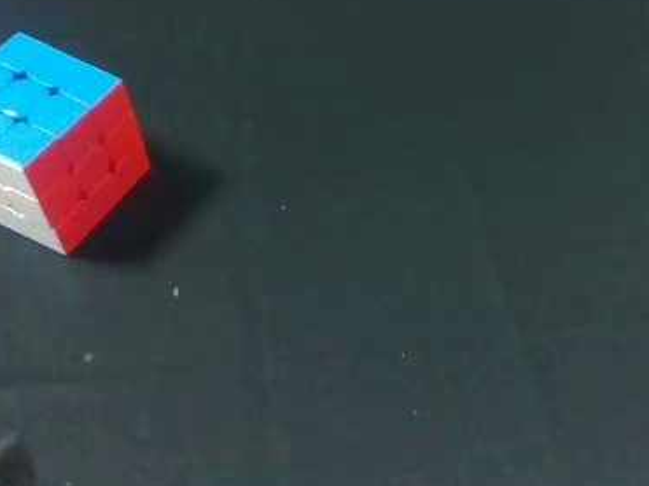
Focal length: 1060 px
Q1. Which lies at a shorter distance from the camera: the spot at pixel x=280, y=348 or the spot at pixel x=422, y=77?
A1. spot at pixel x=280, y=348

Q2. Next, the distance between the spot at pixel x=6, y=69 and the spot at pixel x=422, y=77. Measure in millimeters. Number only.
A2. 186

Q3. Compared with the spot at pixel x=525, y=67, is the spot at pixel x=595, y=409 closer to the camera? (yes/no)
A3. Yes

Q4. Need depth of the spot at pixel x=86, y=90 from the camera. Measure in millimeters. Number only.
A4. 431

